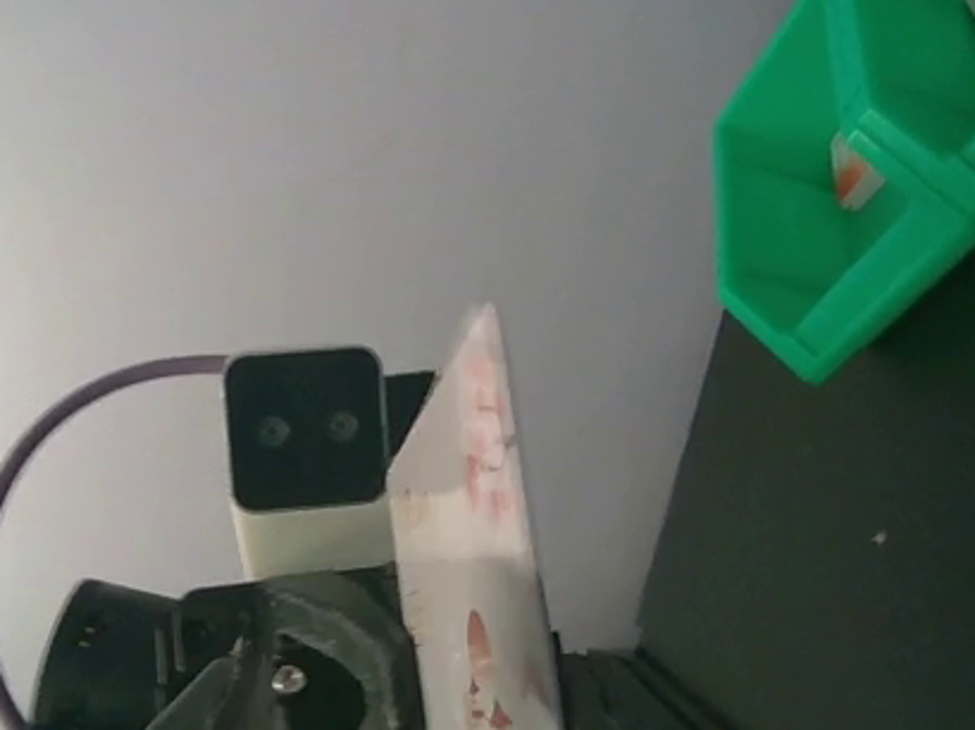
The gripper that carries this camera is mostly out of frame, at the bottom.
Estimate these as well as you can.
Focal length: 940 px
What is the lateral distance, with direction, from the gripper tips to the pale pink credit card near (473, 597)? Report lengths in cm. 0.7 centimetres right.
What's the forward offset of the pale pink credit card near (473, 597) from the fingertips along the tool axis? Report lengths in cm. 1.8 centimetres.
